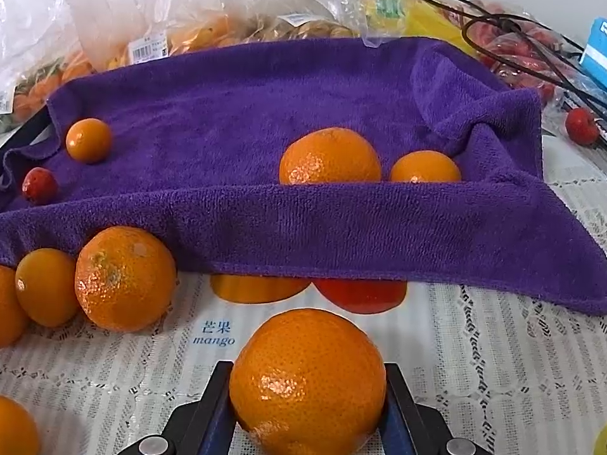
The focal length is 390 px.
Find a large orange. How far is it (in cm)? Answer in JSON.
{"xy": [308, 376], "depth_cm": 9.1}
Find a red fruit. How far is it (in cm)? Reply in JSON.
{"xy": [579, 124], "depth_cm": 21.0}
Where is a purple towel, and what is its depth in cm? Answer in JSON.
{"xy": [206, 124], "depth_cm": 24.6}
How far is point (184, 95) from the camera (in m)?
0.29
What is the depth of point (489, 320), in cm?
13.8
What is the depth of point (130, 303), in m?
0.13
